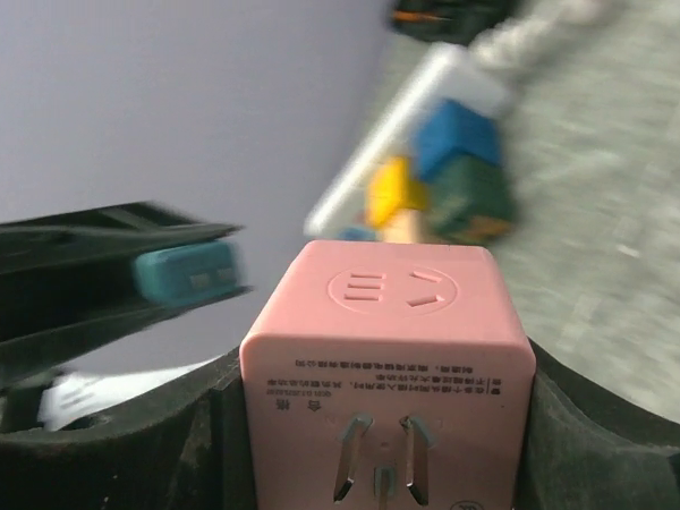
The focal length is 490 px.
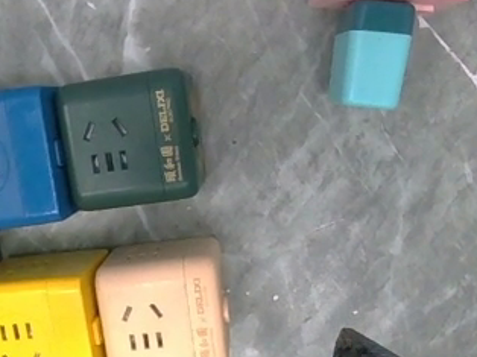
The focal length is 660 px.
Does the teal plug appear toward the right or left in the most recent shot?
right

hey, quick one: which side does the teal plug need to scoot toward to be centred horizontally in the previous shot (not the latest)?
right

